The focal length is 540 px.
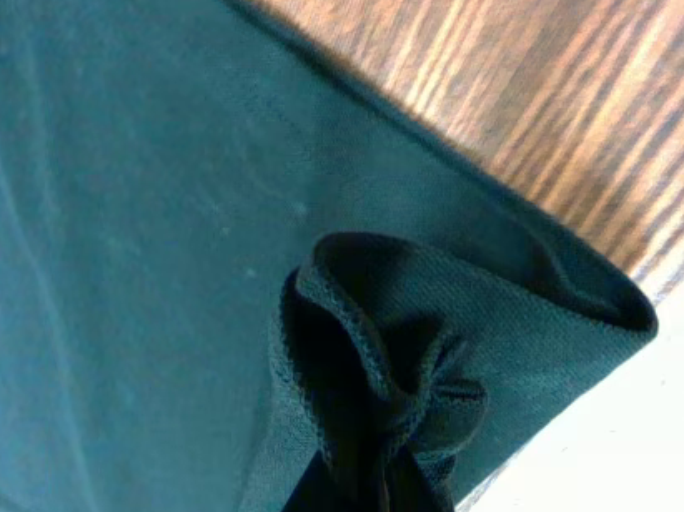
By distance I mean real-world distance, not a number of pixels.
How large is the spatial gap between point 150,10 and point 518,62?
10.2 cm

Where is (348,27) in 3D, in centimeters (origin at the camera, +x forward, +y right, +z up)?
(12.5, 0.2, 5.3)

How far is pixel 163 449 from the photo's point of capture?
0.231m

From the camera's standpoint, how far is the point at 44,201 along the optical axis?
207 millimetres

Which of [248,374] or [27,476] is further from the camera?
[27,476]

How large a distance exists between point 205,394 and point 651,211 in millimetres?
160

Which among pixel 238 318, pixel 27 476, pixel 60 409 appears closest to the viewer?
pixel 238 318

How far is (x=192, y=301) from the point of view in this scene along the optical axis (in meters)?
0.187

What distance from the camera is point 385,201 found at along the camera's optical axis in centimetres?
13.6

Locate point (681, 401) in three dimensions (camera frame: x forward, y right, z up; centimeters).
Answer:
(11.8, 7.6, -3.3)

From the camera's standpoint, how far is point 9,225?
0.737ft

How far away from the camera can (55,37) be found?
172 mm

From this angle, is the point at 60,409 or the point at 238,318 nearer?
the point at 238,318

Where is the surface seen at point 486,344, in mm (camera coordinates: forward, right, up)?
(125, 34, -21)

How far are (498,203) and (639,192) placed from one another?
0.094 feet

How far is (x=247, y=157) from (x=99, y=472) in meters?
0.198

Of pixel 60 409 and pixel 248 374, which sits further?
pixel 60 409

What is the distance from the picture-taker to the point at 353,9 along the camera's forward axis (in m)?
0.123

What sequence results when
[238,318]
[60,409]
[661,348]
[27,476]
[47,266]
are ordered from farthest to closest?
1. [27,476]
2. [60,409]
3. [47,266]
4. [238,318]
5. [661,348]

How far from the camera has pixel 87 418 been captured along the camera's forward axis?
0.823 ft

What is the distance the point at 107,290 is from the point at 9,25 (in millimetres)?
95

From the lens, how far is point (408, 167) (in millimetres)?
129

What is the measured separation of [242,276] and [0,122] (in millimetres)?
114
